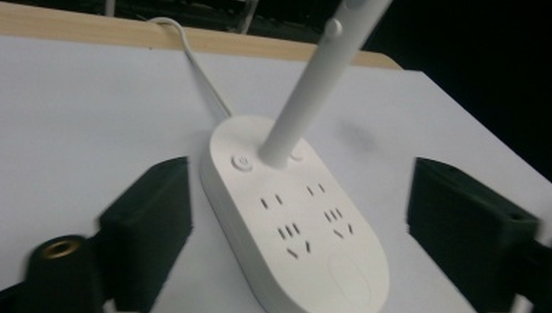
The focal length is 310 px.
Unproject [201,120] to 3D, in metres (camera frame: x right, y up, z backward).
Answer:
(-0.069, 0.033, -0.285)

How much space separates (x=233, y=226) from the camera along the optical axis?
20.5cm

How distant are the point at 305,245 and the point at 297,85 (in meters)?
0.104

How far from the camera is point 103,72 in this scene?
27.4 centimetres

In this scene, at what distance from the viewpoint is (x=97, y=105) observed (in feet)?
0.809

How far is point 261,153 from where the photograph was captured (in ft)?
0.774

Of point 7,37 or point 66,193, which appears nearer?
point 66,193

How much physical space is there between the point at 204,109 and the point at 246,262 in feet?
0.526

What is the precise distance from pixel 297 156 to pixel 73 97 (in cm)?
18.5

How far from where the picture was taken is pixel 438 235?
0.085 metres

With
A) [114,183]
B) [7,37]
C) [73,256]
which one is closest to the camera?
[73,256]

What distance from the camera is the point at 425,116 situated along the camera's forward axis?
523mm

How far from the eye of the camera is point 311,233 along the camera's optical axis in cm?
21.0

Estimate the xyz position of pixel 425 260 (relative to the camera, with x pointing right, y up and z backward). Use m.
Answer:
(0.137, -0.095, -0.284)

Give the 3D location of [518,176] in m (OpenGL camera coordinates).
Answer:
(0.404, -0.033, -0.517)

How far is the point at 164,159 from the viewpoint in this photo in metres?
0.238

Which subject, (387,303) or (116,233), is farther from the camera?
(387,303)

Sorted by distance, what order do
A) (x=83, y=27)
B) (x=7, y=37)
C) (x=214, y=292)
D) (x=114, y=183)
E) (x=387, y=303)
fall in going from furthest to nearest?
1. (x=83, y=27)
2. (x=7, y=37)
3. (x=387, y=303)
4. (x=114, y=183)
5. (x=214, y=292)

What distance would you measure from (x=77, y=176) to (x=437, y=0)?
130.9 centimetres

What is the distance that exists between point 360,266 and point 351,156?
0.527ft

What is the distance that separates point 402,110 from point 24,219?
1.603 ft

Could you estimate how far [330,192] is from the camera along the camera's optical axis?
246 millimetres

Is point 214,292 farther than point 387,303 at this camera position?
No
